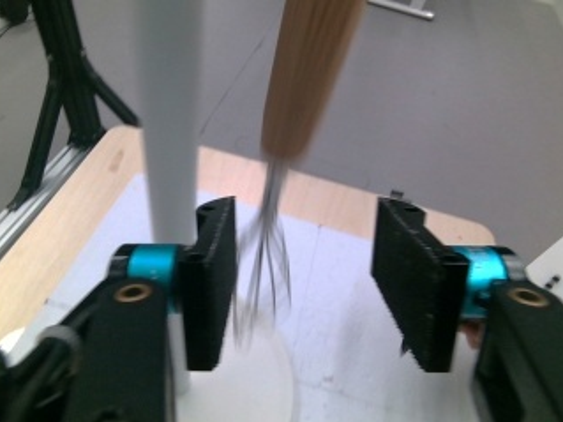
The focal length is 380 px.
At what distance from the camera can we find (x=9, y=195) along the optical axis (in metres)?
1.227

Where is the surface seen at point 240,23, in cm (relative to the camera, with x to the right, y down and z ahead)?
(-21.6, -99.1, 202.0)

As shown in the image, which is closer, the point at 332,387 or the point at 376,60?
the point at 332,387

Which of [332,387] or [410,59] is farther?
[410,59]

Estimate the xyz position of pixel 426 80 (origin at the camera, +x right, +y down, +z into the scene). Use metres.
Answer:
(0.753, -0.681, 2.015)

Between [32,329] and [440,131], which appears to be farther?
[440,131]

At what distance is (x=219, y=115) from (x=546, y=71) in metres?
2.066

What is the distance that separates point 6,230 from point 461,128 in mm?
1860

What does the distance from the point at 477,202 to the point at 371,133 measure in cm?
50.0

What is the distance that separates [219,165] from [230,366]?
27.8cm

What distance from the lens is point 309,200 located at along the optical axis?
51.9 cm

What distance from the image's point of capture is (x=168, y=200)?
15.1 centimetres

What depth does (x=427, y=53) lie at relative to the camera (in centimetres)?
221.2

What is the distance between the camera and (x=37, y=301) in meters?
0.370

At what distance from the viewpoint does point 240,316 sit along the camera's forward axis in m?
0.384

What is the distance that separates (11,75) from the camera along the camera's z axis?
1.574 m

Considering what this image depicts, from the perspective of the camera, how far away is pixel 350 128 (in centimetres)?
164.5

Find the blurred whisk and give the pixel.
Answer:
[311,71]
